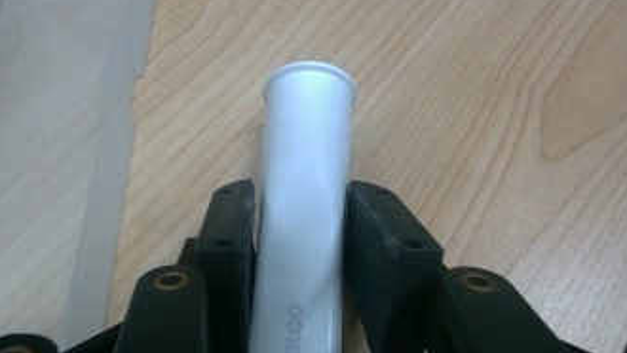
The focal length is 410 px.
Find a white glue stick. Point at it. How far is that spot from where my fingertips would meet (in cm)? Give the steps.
Where the fingertips would meet: at (297, 230), depth ≈ 11.4 cm
White glue stick: at (301, 211), depth ≈ 8.9 cm
Ahead = object depth − fingertip depth = 8.9 − 11.4 = -2.5 cm
Right of the fingertips ≈ -0.1 cm
Down from the fingertips ≈ -0.6 cm
Straight-line distance = √(ahead² + right² + down²) = √((-2.5)² + (-0.1)² + (-0.6)²) = 2.6 cm
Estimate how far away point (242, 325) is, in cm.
7.8
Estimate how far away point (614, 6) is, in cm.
14.2
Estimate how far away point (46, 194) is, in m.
0.130
